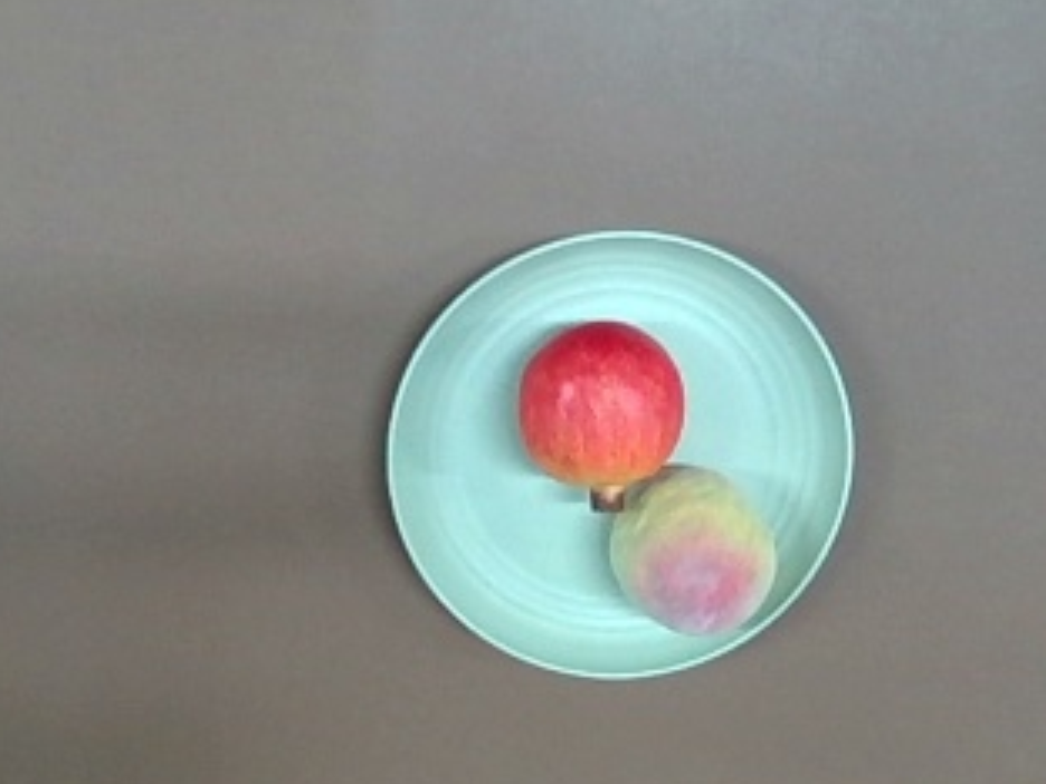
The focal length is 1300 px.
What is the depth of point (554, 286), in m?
0.632
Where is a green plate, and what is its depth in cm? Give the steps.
Location: (507, 544)
Edges: (387, 455), (849, 455)
Apparent size = 849 - 387 = 462 px
Actual size ≈ 22.9 cm
Depth = focal length × actual size / apparent size = 1300 × 22.9 / 462 = 64.4 cm
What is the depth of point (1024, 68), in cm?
60.6
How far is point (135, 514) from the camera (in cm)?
66.8
